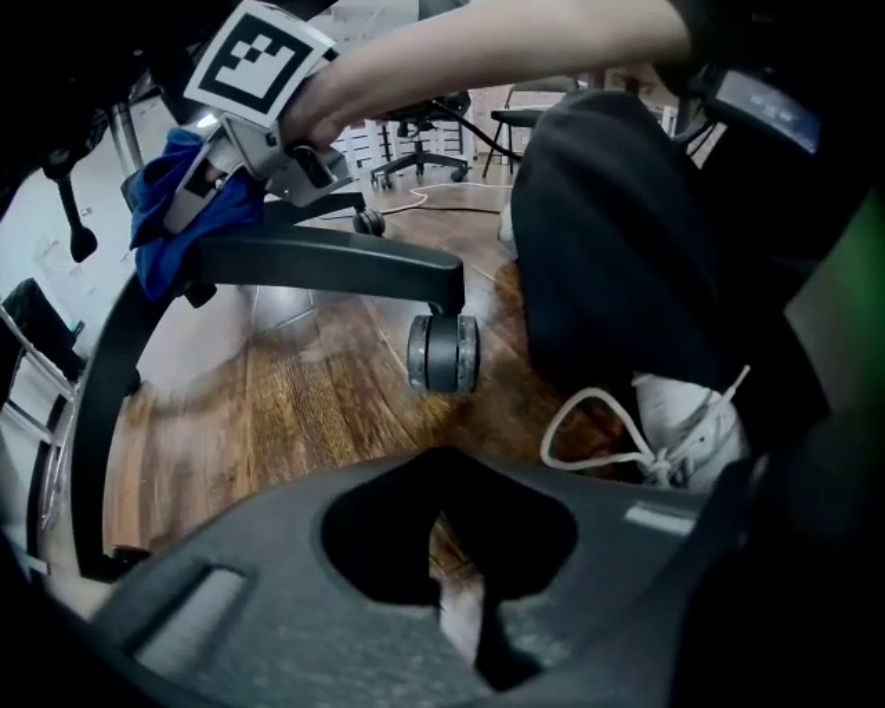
The real-world width of the caster is close to 5 centimeters.
Judging by eye, the caster is 13 centimeters from the camera.
